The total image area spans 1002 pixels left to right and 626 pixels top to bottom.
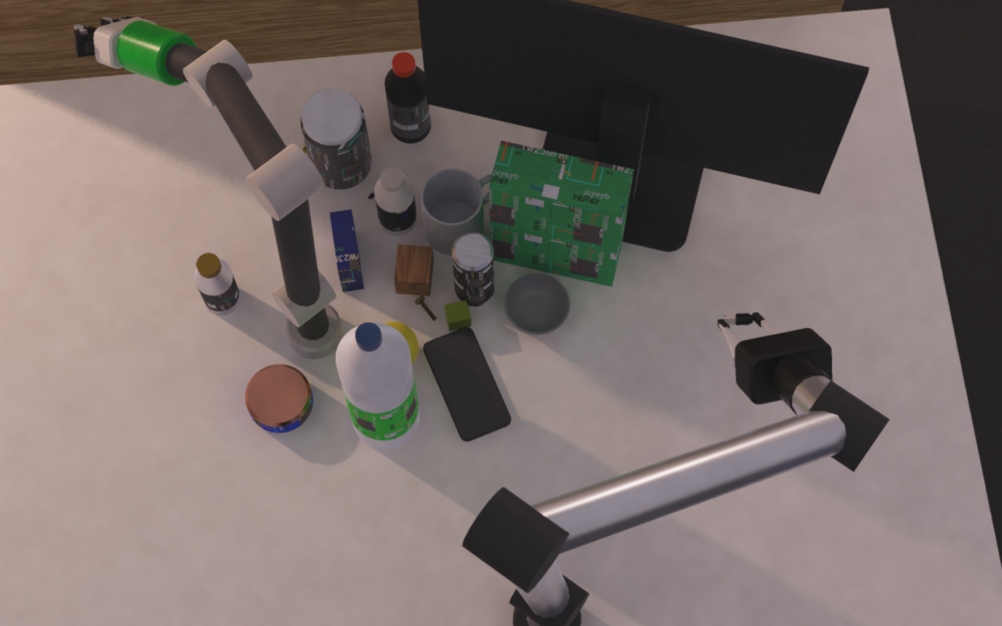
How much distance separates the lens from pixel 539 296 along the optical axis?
232.3 centimetres

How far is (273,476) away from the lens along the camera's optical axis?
88.24 inches

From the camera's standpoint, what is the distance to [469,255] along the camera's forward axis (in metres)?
2.204

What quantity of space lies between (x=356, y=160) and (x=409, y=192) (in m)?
0.095

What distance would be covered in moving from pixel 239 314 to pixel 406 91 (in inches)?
14.52

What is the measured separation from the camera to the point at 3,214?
237.3cm

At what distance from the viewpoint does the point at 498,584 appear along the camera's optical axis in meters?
2.190

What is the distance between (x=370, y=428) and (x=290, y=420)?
0.400 feet

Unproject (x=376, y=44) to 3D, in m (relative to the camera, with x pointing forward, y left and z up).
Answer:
(2.768, 0.198, 0.424)

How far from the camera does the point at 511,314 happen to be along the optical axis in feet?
7.548

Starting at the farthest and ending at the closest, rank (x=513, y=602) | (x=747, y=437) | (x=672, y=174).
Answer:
(x=672, y=174), (x=513, y=602), (x=747, y=437)

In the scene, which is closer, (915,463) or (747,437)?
(747,437)

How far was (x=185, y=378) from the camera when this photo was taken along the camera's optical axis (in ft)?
7.509

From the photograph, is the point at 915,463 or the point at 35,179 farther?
the point at 35,179

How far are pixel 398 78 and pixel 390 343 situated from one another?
0.423 meters

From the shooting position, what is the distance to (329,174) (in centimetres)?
233.5

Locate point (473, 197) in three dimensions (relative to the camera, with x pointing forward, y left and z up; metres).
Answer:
(2.332, 0.036, 0.154)

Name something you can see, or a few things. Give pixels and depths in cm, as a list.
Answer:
- box (347,250): 227.5 cm
- plug (738,318): 199.8 cm
